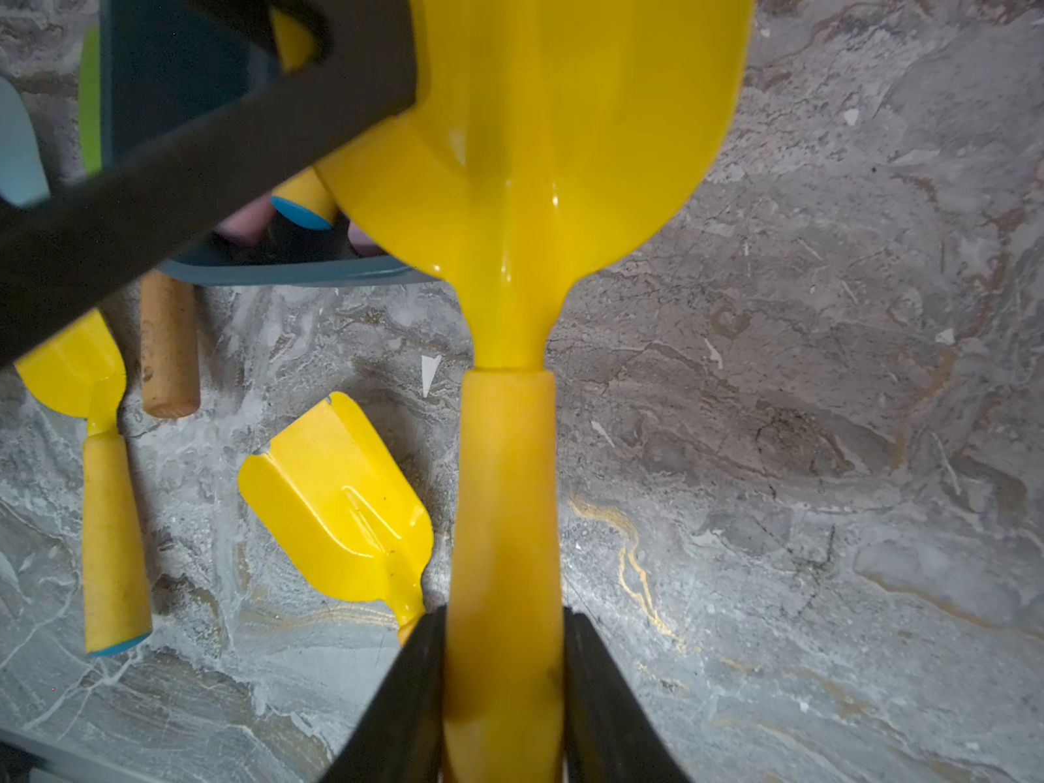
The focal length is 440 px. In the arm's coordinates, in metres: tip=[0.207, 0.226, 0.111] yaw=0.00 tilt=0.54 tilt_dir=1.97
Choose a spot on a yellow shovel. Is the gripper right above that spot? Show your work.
Yellow shovel: at (325, 487)
Spot straight below the gripper: (509, 635)
Gap right in the picture ≈ -0.111 m
Gap up in the picture ≈ 0.009 m
Picture right, in the arm's axes = (cos(yaw), sin(yaw)) = (cos(0.00), sin(0.00)) = (1.000, 0.000)
Picture up, in the arm's axes = (-sin(yaw), cos(yaw)) = (0.000, 1.000)
Move = gap right × picture right + gap up × picture up = -0.111 × (1.000, 0.000) + 0.009 × (0.000, 1.000) = (-0.111, 0.009) m
Target = tip + move = (0.207, 0.226) + (-0.111, 0.009) = (0.096, 0.235) m
Distance to move = √((-0.111)² + 0.009²) = 0.111 m
Lined up (within 0.02 m)? 0.111 ≥ 0.02, so no
